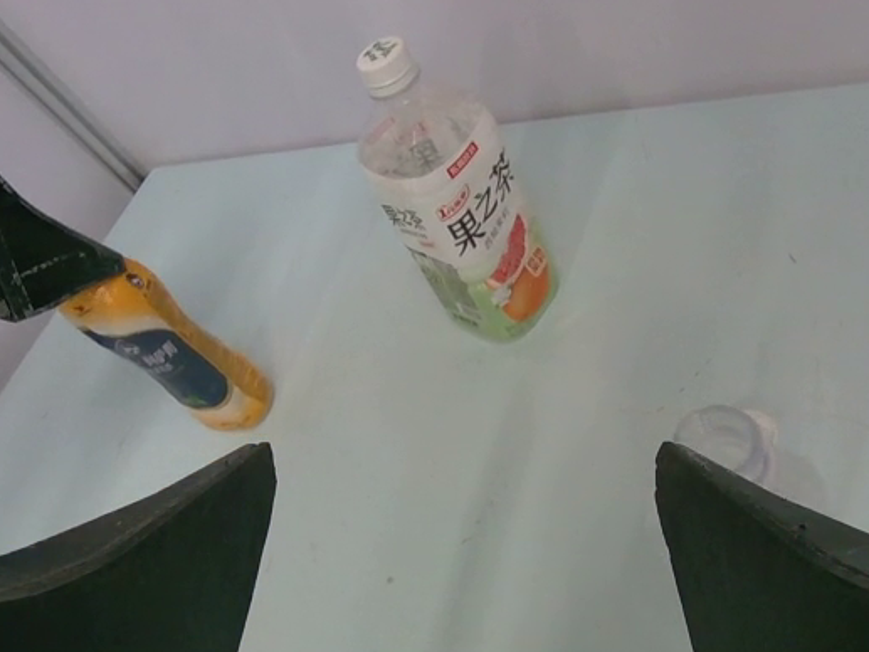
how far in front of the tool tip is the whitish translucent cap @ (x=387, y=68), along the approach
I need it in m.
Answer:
0.272 meters
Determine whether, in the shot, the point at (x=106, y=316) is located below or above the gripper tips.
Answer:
Above
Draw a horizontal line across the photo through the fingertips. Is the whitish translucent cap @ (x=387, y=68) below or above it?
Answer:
Above
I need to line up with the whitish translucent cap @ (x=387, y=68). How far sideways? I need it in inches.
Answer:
Left: 1.7 inches
